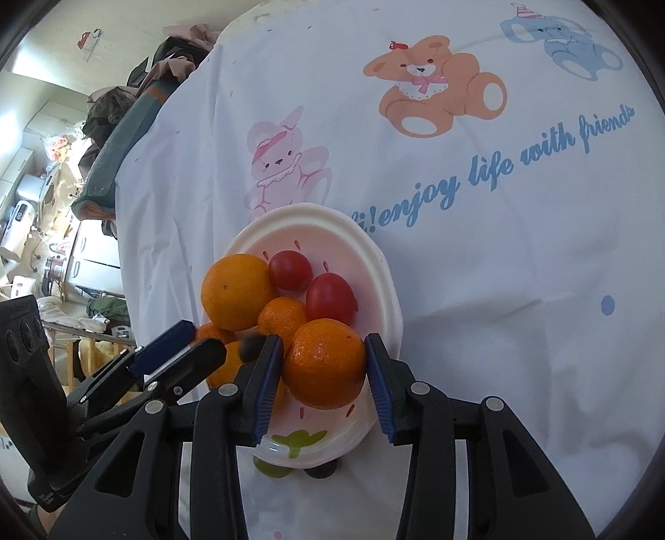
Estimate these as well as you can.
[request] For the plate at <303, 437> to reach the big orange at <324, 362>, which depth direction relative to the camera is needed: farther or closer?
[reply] closer
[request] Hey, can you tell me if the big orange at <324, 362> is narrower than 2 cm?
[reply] nope
